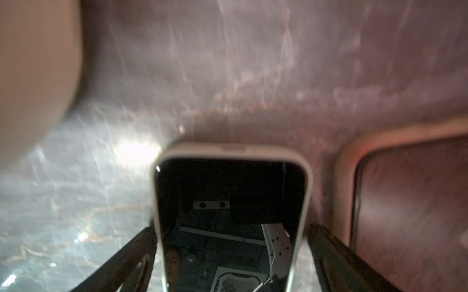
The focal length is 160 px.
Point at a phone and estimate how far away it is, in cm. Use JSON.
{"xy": [233, 192], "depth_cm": 8.2}
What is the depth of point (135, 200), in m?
0.088
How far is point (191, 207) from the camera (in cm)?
8.4
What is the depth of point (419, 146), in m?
0.073
